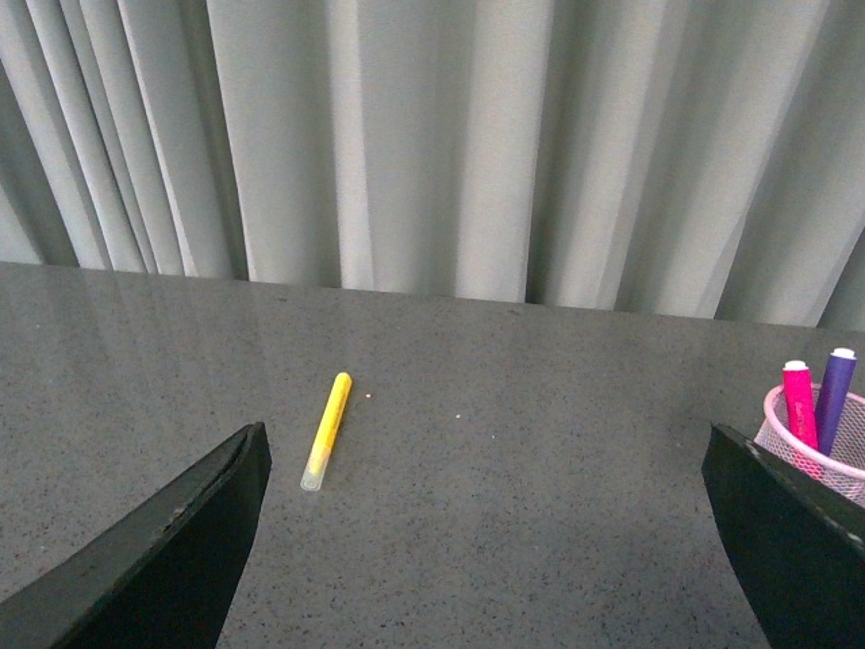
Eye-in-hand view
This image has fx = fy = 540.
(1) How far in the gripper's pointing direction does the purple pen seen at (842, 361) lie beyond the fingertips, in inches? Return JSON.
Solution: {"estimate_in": 9.1}
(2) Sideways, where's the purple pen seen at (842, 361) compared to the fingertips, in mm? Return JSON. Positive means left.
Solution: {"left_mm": -275}
